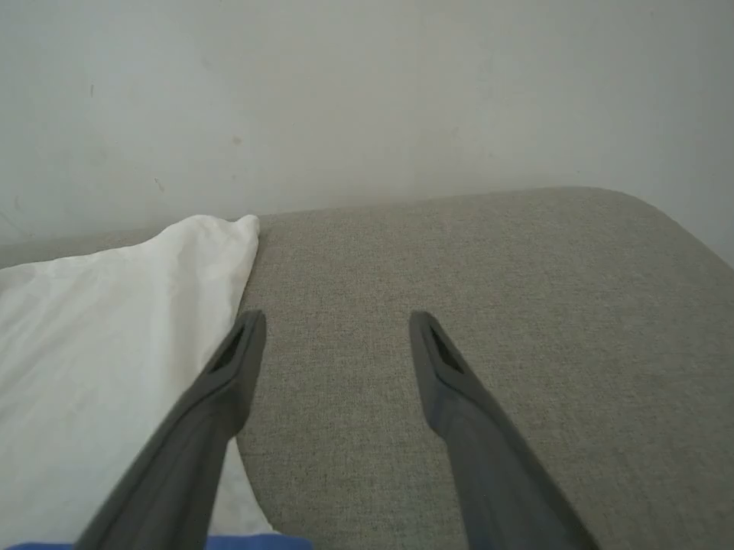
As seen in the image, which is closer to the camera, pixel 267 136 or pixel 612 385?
pixel 612 385

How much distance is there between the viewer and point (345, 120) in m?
0.450

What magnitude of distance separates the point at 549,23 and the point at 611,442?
1.333 feet

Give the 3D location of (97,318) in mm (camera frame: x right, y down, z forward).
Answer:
(-194, 32, 256)

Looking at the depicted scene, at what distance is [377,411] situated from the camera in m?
0.201

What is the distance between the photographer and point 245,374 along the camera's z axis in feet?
0.283

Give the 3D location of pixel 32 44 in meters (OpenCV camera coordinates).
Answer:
(-0.363, -0.252, 0.369)

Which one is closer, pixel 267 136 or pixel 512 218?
pixel 512 218

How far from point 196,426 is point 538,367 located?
20.0cm

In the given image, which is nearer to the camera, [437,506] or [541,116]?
[437,506]

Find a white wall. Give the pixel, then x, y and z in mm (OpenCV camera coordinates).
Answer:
(341, 92), at (-30, -209, 429)

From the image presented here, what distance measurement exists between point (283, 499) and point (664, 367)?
0.217m

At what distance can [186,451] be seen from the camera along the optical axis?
0.210 ft

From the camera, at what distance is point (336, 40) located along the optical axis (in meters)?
0.392

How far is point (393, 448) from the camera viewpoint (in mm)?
186

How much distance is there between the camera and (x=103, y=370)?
8.70 inches

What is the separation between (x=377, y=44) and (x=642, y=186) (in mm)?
410

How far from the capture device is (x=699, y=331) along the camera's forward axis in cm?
24.1
